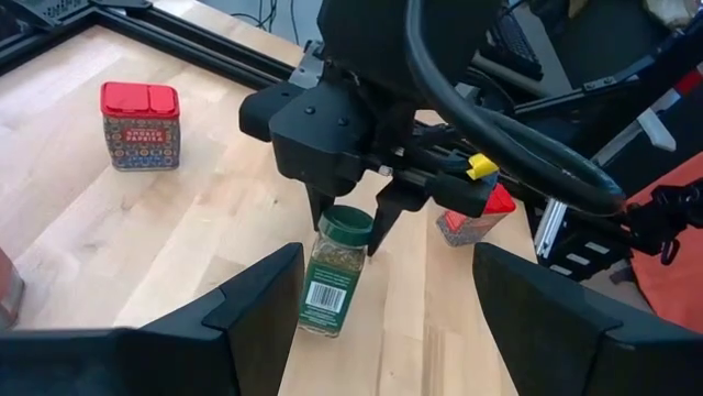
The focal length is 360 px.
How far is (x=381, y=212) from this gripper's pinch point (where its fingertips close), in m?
0.14

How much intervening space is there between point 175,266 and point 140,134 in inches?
5.44

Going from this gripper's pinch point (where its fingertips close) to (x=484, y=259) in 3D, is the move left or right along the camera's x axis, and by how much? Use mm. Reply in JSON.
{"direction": "right", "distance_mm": 27}

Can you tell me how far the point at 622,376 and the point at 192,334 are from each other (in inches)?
2.66

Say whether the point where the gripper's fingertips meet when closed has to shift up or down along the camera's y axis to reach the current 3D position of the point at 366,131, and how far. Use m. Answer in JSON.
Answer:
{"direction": "up", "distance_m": 0.055}

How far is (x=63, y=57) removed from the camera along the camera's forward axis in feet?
1.45

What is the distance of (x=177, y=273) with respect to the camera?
0.33 m

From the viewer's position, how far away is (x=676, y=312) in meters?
1.81

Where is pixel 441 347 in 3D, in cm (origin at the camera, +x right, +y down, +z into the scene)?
(9.3, 15.6, 38.2)

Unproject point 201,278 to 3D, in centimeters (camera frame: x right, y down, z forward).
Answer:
(-14.5, 7.3, 33.6)

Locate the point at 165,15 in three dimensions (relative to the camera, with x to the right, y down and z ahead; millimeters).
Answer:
(-291, -285, 542)

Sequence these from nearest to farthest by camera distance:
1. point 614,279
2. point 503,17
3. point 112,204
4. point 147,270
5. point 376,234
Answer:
point 376,234 < point 147,270 < point 112,204 < point 503,17 < point 614,279

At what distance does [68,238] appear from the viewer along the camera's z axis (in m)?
0.32

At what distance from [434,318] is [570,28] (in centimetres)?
147.6

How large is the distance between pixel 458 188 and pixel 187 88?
16.92 inches

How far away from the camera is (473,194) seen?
0.677 feet

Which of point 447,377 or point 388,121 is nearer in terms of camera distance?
point 388,121

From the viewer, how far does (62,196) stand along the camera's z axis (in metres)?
0.34

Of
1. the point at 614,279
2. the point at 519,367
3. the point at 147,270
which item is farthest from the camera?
the point at 614,279

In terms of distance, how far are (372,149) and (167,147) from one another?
0.28m

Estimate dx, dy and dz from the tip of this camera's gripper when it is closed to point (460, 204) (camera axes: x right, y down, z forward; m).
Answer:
(0.053, -0.018, 0.101)

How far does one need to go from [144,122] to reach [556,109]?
50.7cm

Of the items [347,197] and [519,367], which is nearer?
[519,367]

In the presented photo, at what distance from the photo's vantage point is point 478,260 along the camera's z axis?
4.13 inches

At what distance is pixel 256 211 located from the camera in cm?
40.6

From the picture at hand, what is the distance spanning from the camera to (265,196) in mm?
424

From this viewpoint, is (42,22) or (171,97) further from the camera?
(42,22)
